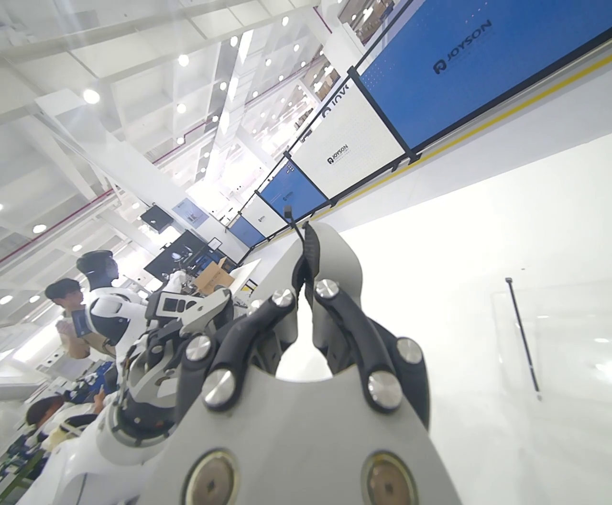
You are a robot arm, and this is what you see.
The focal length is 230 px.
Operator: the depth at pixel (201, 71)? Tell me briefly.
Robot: About 6.17 m from the camera.
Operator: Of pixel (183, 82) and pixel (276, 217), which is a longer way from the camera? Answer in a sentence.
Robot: Pixel (183, 82) is the more distant one.
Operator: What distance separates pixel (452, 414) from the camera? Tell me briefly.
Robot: Roughly 0.21 m from the viewpoint.
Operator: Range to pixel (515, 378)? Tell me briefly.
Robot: 0.20 m from the camera.
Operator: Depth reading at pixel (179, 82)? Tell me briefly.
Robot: Around 5.92 m.
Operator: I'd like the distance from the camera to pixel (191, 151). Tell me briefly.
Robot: Roughly 6.70 m from the viewpoint.
